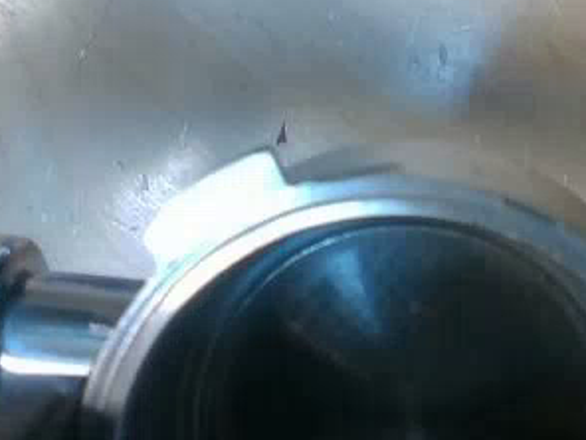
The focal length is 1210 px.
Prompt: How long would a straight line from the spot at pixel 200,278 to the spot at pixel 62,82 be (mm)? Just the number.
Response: 219

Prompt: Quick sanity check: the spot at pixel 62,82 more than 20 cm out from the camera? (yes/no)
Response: Yes.

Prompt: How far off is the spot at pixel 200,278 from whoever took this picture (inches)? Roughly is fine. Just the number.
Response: 4

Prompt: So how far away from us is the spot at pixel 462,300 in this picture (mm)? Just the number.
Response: 124

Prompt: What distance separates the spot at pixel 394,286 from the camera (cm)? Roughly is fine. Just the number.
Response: 13

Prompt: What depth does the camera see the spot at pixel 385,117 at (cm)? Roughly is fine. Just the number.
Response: 30

